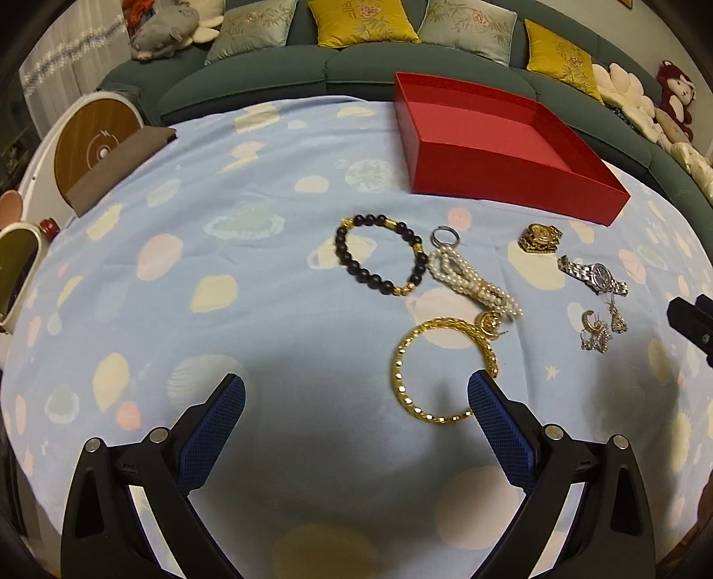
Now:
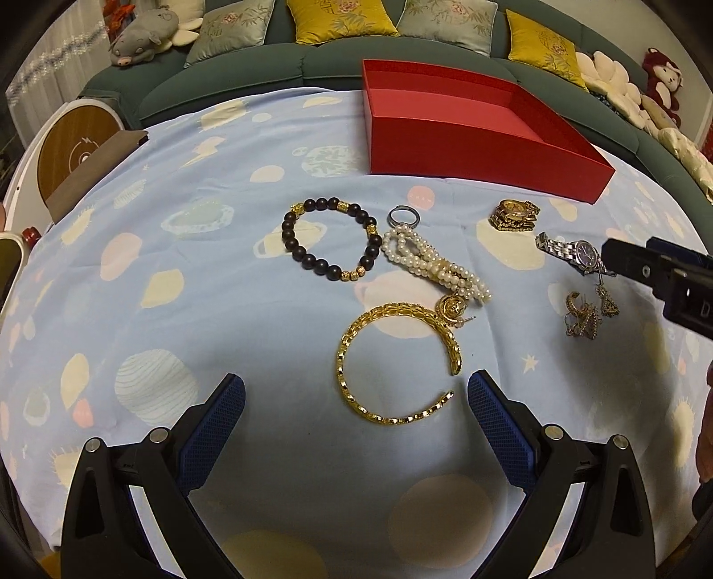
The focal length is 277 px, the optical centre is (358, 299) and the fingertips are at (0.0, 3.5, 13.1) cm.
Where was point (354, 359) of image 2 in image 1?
[409, 366]
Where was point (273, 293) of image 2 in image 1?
[331, 304]
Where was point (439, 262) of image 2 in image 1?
[479, 282]
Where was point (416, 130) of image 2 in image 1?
[459, 156]
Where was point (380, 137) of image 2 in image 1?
[425, 160]
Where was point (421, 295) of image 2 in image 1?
[464, 310]
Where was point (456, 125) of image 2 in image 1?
[494, 153]
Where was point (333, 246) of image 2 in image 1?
[383, 261]
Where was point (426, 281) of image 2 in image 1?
[467, 298]
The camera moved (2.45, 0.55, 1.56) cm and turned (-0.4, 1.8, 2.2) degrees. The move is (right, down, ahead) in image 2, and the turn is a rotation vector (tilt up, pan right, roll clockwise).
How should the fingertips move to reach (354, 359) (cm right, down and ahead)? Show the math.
In image 1: (409, 366)
Lens distortion: small
With the camera's turn undone = (409, 366) rotated by (0.4, -1.8, -2.2) degrees = (402, 362)
Disparity in x = 402 − 354 = 48 px
Pixels from centre = 402 − 358 = 44 px
Depth = (focal length × move right − pixels from centre × move ahead) ÷ disparity = (277 × 2.45 − 44 × 1.56) ÷ 48 = (678.65 − 68.64) ÷ 48 = 610.01 ÷ 48 = 12.7 cm
Right of the camera = (x − centre x) × depth ÷ focal length = (354 − 358) × 12.7 ÷ 277 = -0.2 cm
Down from the camera = (y − centre y) × depth ÷ focal length = (359 − 299) × 12.7 ÷ 277 = 2.8 cm
From the fingertips = (right, down, depth) − fingertips = (-0.2, 2.8, 12.7) − (0.0, 3.5, 13.1) = (-0.2, -0.7, -0.4) cm
Between the fingers? yes
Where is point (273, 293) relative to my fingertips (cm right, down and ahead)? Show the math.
In image 1: (331, 304)
Lens distortion: small
With the camera's turn undone = (331, 304) rotated by (0.4, -1.8, -2.2) degrees = (322, 303)
Disparity in x = 322 − 273 = 49 px
Pixels from centre = 322 − 358 = -36 px
Depth = (focal length × move right − pixels from centre × move ahead) ÷ disparity = (277 × 2.45 − (-36) × 1.56) ÷ 49 = (678.65 − (-56.16)) ÷ 49 = 734.81 ÷ 49 = 15.0 cm
Right of the camera = (x − centre x) × depth ÷ focal length = (273 − 358) × 15.0 ÷ 277 = -4.6 cm
Down from the camera = (y − centre y) × depth ÷ focal length = (293 − 299) × 15.0 ÷ 277 = -0.3 cm
From the fingertips = (right, down, depth) − fingertips = (-4.6, -0.3, 15.0) − (0.0, 3.5, 13.1) = (-4.6, -3.8, 1.9) cm
Between the fingers? no
